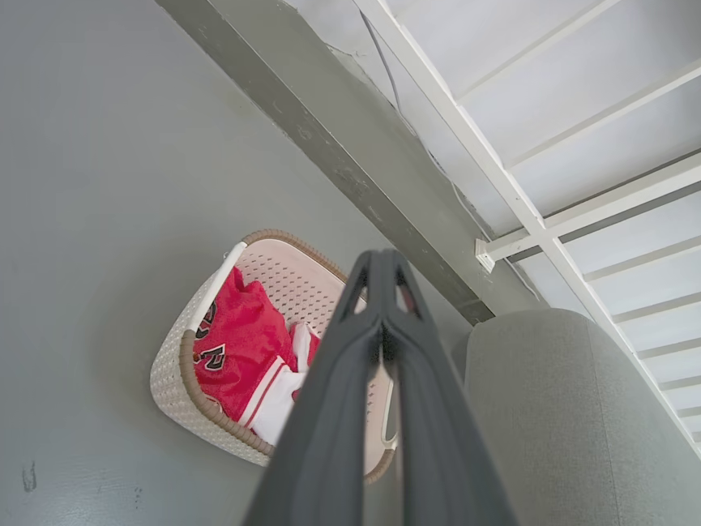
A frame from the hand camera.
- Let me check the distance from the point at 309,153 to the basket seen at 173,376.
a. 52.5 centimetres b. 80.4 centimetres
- a
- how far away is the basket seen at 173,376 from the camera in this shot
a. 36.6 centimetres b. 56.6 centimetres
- a
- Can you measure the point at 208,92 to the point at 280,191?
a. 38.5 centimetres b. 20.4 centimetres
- b
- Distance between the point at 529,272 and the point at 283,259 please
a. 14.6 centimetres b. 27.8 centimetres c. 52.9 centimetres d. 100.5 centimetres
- d
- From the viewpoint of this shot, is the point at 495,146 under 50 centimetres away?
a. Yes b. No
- b
